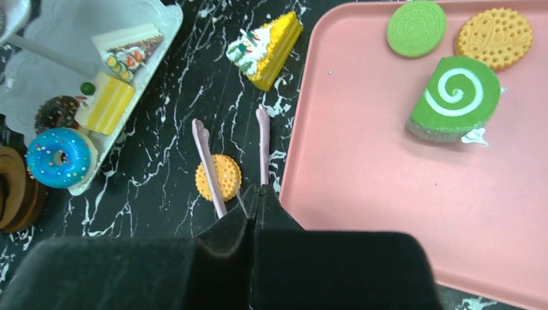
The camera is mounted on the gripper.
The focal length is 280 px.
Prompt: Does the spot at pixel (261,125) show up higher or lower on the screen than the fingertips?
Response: higher

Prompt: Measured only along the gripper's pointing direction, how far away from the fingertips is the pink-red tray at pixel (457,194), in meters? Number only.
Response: 0.032

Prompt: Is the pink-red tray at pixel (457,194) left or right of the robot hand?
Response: right

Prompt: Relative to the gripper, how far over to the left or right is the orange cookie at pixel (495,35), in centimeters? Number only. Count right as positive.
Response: +17.7

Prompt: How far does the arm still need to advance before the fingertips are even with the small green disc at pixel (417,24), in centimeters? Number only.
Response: 14.6

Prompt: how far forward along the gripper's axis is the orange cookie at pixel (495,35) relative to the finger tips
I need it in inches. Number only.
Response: 4.7

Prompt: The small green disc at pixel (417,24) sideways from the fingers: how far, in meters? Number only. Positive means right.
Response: +0.127

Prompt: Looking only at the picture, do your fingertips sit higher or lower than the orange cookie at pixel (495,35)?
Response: lower

